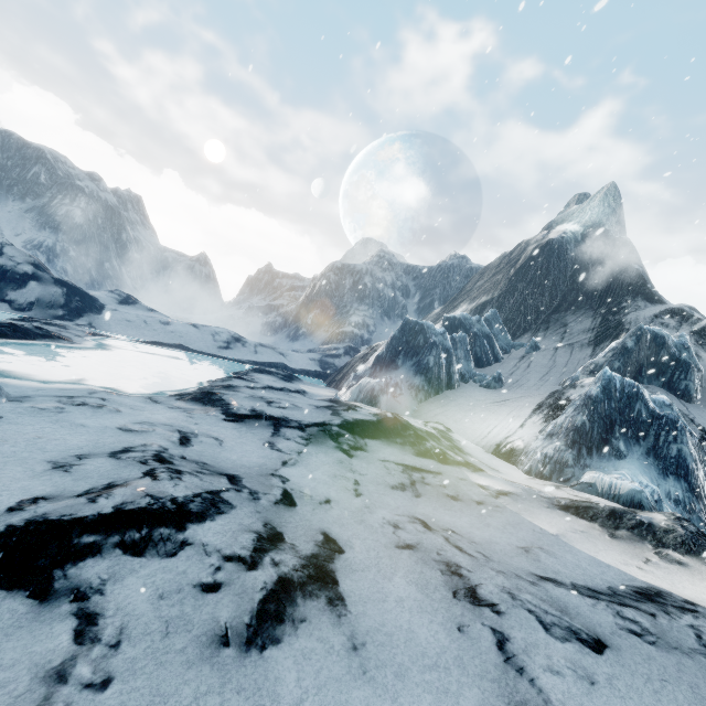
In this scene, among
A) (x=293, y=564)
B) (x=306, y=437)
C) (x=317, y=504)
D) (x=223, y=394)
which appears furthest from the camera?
(x=223, y=394)

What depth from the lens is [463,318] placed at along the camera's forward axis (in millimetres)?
35062

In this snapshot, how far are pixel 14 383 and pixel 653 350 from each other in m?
33.5

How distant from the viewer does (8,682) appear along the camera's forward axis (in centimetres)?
284

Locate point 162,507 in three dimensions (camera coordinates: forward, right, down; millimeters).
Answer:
(5211, -2809, 2288)

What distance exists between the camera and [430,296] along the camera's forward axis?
7625 cm

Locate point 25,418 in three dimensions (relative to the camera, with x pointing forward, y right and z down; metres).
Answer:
(7.94, -7.35, 1.48)

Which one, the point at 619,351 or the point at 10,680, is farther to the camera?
the point at 619,351

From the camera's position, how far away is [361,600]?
5.05 m

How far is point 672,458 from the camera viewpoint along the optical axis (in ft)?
50.7

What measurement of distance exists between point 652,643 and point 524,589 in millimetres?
1742

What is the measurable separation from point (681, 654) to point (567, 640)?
176cm

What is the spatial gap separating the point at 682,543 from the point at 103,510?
503 inches

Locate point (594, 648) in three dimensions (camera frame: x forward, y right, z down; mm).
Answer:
(4949, 3379, 4137)

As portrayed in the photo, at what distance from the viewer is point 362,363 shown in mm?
30312

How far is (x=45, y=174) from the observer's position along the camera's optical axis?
73312mm

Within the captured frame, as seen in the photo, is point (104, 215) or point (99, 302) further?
point (104, 215)

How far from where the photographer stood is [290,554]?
17.6 feet

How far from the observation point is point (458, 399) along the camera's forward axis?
81.1 feet

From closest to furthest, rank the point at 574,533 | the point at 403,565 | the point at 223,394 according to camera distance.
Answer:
the point at 403,565 → the point at 574,533 → the point at 223,394

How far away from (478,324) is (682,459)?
20614mm

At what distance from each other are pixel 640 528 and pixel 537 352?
82.8 feet

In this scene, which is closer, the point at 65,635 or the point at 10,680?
the point at 10,680
